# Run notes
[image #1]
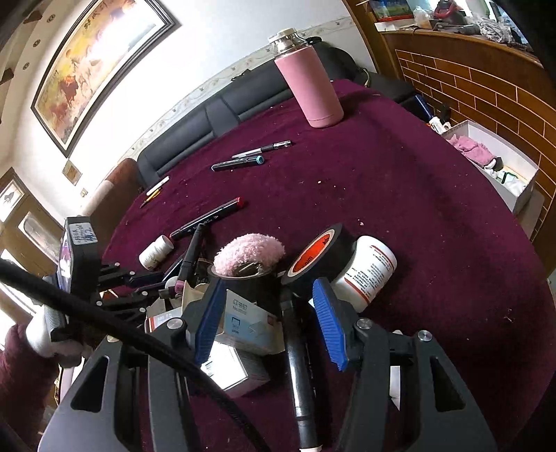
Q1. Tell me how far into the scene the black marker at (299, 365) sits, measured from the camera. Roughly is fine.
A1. 12 centimetres

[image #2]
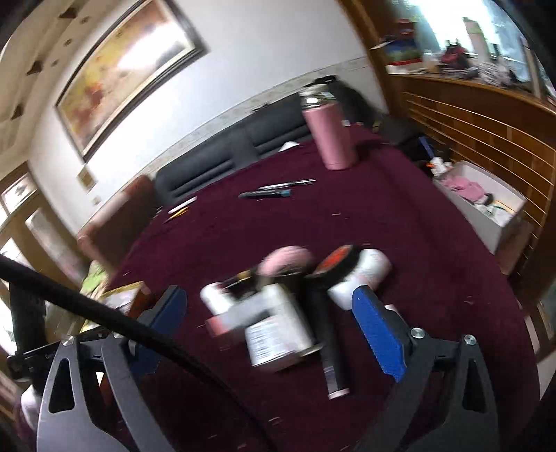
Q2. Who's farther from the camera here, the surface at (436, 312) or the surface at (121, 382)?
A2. The surface at (436, 312)

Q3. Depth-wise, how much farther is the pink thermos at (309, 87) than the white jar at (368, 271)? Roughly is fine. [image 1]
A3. 16 centimetres

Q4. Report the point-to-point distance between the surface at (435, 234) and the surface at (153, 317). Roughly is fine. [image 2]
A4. 28 centimetres

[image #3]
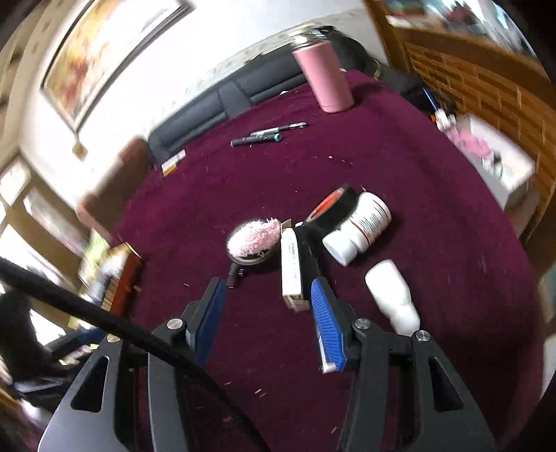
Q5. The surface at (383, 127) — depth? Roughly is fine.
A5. 26 centimetres

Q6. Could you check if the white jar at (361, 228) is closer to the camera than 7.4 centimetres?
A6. No

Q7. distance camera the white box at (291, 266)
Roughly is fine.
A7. 17 centimetres

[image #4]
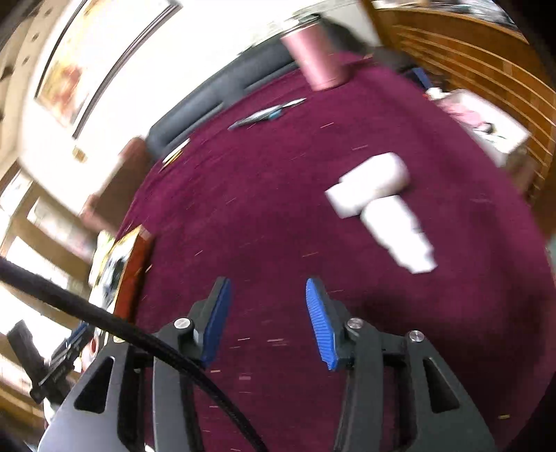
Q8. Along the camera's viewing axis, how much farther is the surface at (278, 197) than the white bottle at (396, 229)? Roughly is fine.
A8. 12 centimetres

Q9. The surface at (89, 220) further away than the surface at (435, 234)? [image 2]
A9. Yes

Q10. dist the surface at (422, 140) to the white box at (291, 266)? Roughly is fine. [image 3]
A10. 23 centimetres

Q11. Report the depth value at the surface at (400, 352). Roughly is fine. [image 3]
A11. 6 centimetres

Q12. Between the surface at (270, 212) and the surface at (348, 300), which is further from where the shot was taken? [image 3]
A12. The surface at (270, 212)

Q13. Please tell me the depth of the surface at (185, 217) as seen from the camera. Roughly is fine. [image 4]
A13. 36 centimetres

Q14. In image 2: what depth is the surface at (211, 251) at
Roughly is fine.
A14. 42 centimetres

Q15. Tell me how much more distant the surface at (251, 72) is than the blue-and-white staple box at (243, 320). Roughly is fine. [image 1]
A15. 103 centimetres

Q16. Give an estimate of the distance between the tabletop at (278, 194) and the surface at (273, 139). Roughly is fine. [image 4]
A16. 14 centimetres

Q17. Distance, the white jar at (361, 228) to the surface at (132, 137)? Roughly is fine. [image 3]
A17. 221 centimetres

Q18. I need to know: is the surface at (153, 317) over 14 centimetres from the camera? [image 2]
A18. No

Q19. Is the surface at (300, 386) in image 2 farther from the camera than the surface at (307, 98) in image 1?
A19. No

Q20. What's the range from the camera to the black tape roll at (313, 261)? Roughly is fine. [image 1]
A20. 13 centimetres

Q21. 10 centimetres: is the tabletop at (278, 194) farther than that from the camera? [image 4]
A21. Yes

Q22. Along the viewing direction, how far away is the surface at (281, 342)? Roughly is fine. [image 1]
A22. 15 centimetres

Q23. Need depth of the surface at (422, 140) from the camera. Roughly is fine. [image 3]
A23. 21 centimetres

